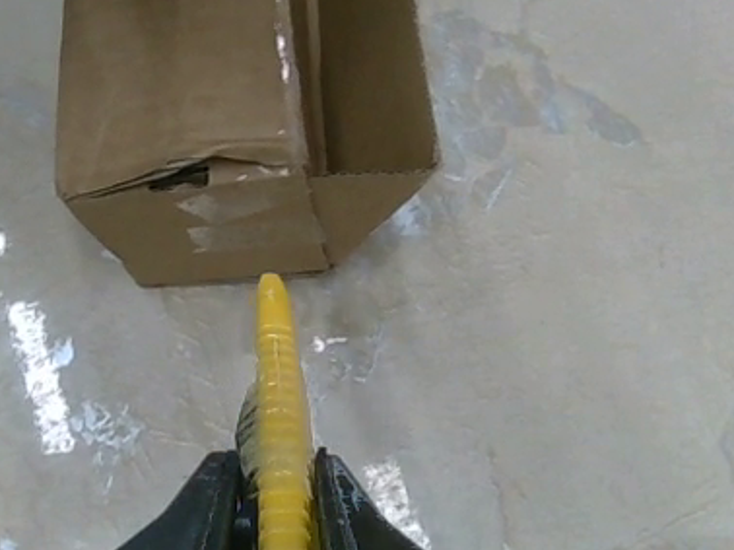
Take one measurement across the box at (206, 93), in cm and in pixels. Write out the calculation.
Actual span ≈ 10.6 cm
Edge pixels: (59, 93), (428, 93)
Apparent span = 428 - 59 = 369 px
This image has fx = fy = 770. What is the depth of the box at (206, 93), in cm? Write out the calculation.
Distance from the camera = focal length × actual span / apparent span = 770 × 10.6 / 369 = 22.1 cm
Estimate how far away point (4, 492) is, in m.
0.26
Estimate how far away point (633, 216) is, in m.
0.28
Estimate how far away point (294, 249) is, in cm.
24.9
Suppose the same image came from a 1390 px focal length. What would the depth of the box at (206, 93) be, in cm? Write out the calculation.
Distance from the camera = focal length × actual span / apparent span = 1390 × 10.6 / 369 = 39.9 cm
